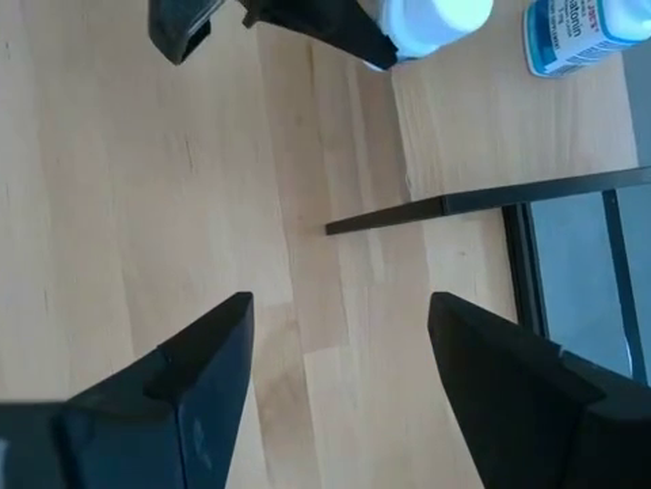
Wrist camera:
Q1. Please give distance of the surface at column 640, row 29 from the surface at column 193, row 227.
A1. ~32.2 cm

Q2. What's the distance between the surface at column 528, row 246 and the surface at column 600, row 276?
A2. ~10.0 cm

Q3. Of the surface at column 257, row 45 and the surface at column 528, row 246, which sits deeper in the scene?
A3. the surface at column 528, row 246

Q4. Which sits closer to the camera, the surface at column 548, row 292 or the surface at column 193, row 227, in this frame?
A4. the surface at column 193, row 227

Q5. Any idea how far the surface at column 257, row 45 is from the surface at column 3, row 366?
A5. ~33.5 cm

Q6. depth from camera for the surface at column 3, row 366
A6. ~30.6 cm

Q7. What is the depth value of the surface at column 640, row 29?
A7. ~25.4 cm

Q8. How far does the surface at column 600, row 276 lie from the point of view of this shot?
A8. ~49.9 cm

